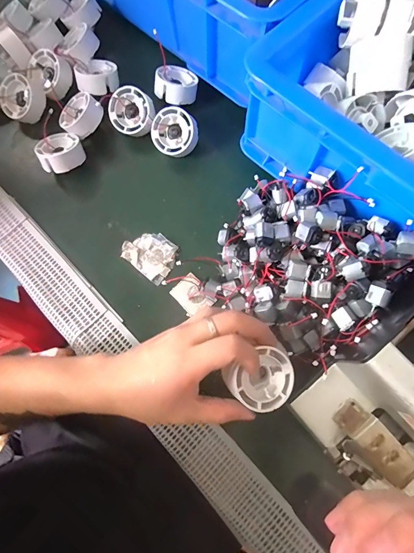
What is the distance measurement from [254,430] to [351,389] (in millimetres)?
200

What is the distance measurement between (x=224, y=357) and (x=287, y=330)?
10.3cm

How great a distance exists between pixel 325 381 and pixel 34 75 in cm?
51.0

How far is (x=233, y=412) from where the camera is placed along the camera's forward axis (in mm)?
274

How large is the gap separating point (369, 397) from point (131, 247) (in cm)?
29.8

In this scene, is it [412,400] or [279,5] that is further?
[279,5]

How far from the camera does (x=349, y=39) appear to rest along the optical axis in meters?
0.310

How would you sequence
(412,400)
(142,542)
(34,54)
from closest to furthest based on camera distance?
1. (412,400)
2. (142,542)
3. (34,54)

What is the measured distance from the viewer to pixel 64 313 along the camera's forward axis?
0.393m

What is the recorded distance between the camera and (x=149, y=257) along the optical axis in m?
0.399

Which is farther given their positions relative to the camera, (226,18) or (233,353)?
(226,18)

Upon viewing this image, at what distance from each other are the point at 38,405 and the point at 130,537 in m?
0.221

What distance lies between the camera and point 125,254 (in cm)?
40.4

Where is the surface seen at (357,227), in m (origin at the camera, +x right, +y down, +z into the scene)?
(0.149, -0.048, 0.323)

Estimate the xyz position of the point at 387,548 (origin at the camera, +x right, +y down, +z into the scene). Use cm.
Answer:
(7.7, 11.6, 14.0)

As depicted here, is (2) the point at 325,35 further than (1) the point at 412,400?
Yes

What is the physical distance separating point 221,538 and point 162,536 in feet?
0.231

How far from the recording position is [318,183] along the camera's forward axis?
33.3 centimetres

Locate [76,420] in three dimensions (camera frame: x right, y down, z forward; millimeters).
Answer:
(-206, 227, 517)

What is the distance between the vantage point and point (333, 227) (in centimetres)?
31.5

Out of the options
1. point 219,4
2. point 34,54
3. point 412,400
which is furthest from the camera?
point 34,54

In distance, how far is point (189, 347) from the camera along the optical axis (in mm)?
251

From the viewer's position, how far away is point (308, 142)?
1.170ft
